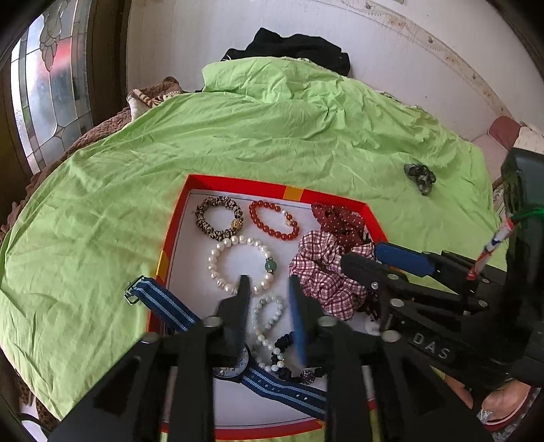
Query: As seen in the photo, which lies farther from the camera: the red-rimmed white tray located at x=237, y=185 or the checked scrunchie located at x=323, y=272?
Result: red-rimmed white tray
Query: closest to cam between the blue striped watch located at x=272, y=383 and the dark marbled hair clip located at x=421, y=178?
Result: blue striped watch
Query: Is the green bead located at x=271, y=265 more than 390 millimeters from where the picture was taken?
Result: no
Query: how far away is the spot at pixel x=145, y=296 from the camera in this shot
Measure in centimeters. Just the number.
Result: 12.9
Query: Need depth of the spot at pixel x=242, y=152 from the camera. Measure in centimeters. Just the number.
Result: 35.3
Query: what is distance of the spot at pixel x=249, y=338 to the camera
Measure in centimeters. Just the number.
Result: 16.0
